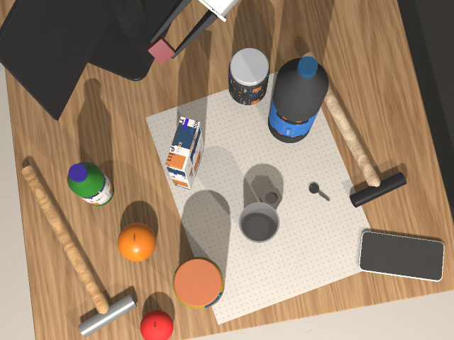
Say the depth of the surface at (213,103). The distance from the camera to the surface at (213,103) comes out to 1.30 m.
The bottle at (90,183) is how far from the camera? The camera depth at the bottle at (90,183) is 1.12 m.
The bottle at (90,183) is how far from the hammer at (360,155)? The segment joining the hammer at (360,155) and the bottle at (90,183) has a length of 0.52 m.
